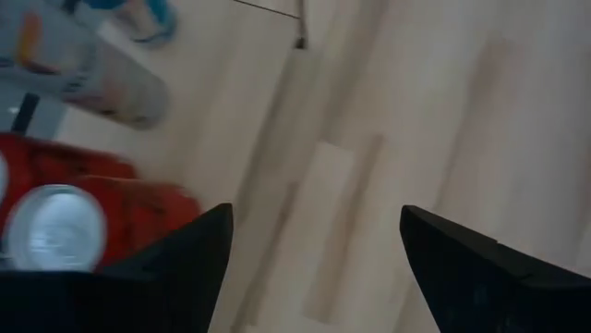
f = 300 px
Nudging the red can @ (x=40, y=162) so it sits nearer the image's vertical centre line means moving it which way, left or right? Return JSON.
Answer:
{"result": "right"}
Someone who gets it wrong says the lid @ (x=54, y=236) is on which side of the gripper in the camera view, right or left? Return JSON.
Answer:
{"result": "right"}
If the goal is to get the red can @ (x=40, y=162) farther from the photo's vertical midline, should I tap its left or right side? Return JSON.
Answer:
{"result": "right"}
